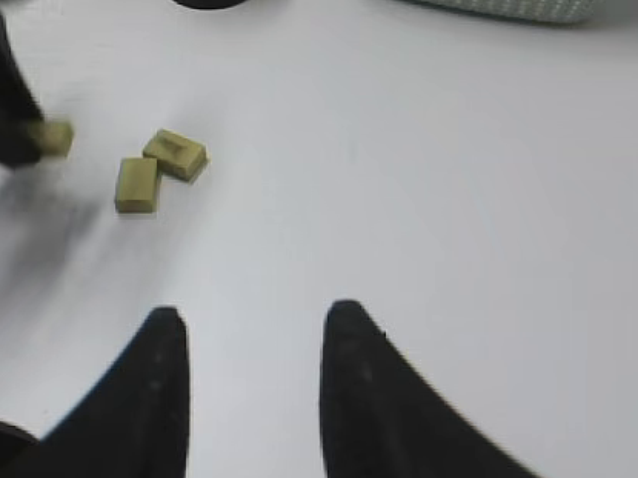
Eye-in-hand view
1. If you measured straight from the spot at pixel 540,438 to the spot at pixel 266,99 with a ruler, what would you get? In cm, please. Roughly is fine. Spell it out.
Twenty-four centimetres.
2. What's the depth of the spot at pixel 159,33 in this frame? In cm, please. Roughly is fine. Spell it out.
Forty-eight centimetres.
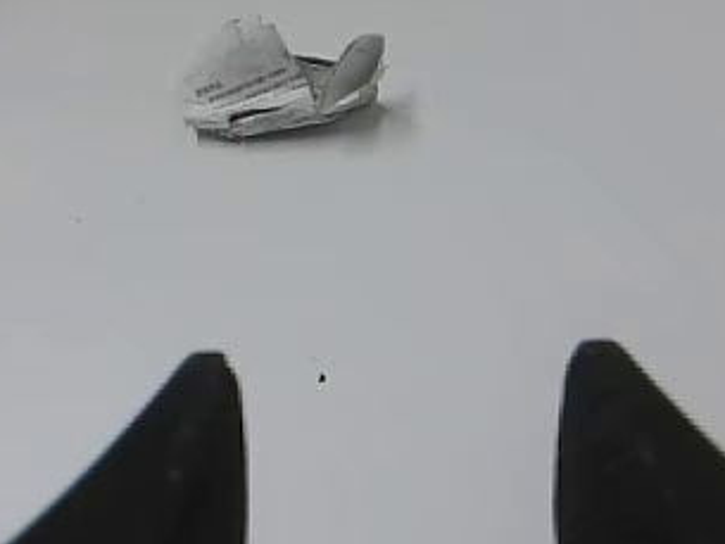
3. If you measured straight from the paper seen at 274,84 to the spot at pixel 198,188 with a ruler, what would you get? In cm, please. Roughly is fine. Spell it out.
Five centimetres.
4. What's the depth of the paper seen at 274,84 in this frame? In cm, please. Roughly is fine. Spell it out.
Forty-two centimetres.
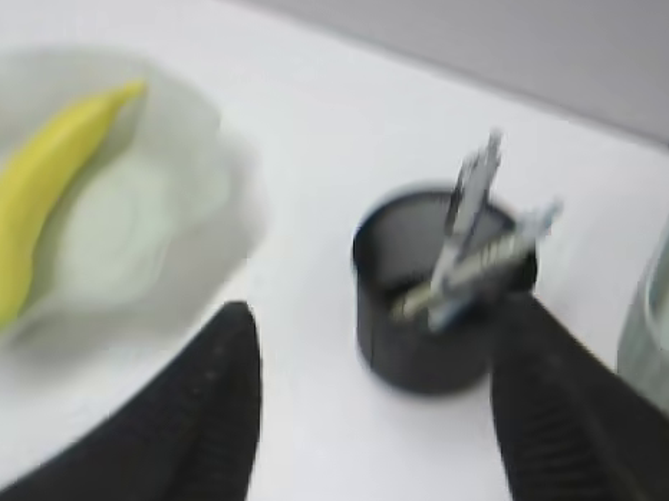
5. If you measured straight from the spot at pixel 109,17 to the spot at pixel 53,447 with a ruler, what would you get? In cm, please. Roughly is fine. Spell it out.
Thirty-three centimetres.
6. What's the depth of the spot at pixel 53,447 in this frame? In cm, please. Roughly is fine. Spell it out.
Thirty-five centimetres.
